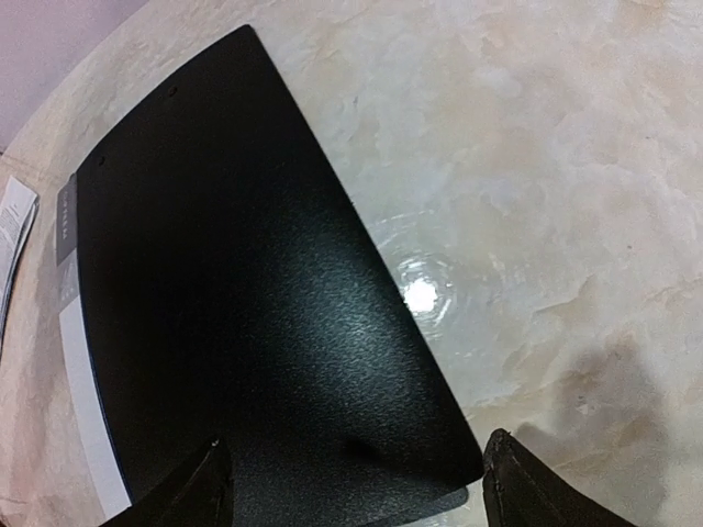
Q1. What distance is the spot at pixel [584, 191] from the camera at (inches)? Say it as you would aloud.
A1. Five inches.

Q2. What distance is the spot at pixel [293, 264] from the camera at (inches)? Say it as you would aloud.
A2. Seven inches.

Q3. What distance is the spot at pixel [133, 199] from the camera at (inches)? Say it as you would aloud.
A3. Nine inches.

Q4. What distance is the spot at pixel [411, 111] from the camera at (inches)? Say it as you would aloud.
A4. Seven inches.

Q5. What distance is the spot at pixel [632, 60] from the camera at (inches)? Say it as you would aloud.
A5. Five inches.

